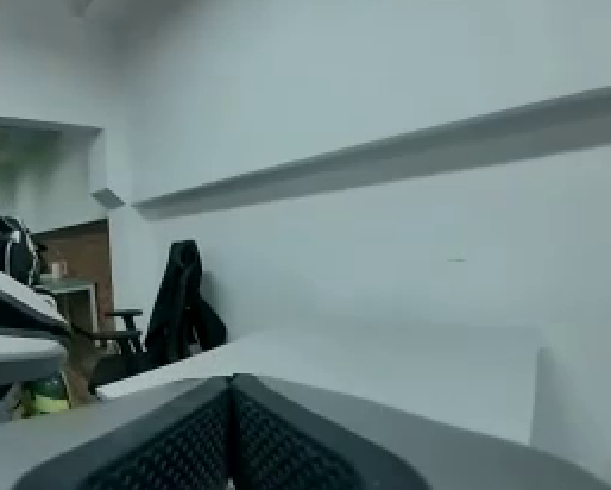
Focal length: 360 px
Depth comparison between pixel (436,236) and pixel (136,105): which is farther? Answer: I'd go with pixel (136,105).
Now determine: pixel (53,20) or pixel (445,388), which is farther from the camera? Answer: Pixel (53,20) is further away.
hey which is further back, pixel (96,58) or pixel (276,124) Answer: Pixel (96,58) is the farther one.
How far away from the viewer does pixel (172,269) sit? Answer: Around 1.93 m.
how far pixel (445,388) from pixel (53,20) Answer: Approximately 3.39 m.
